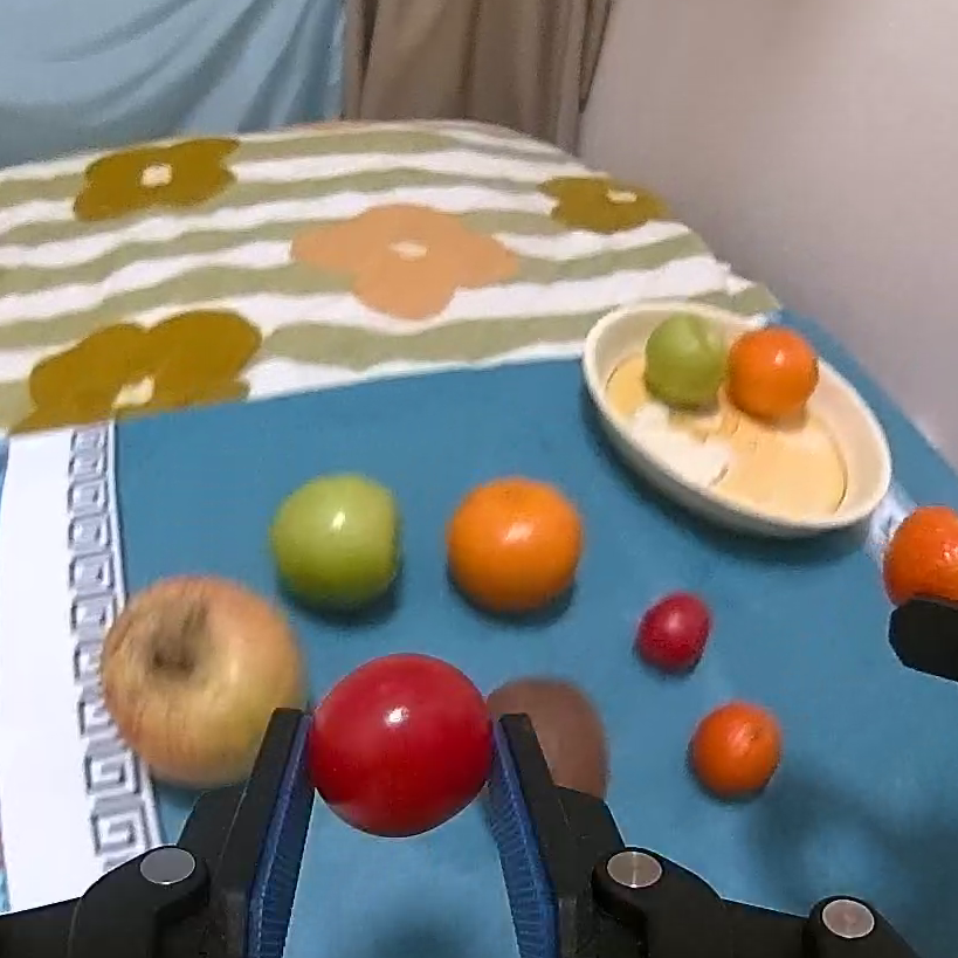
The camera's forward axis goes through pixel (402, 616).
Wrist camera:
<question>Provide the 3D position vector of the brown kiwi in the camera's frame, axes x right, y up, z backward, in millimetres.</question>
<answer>(56, -62, -240)</answer>
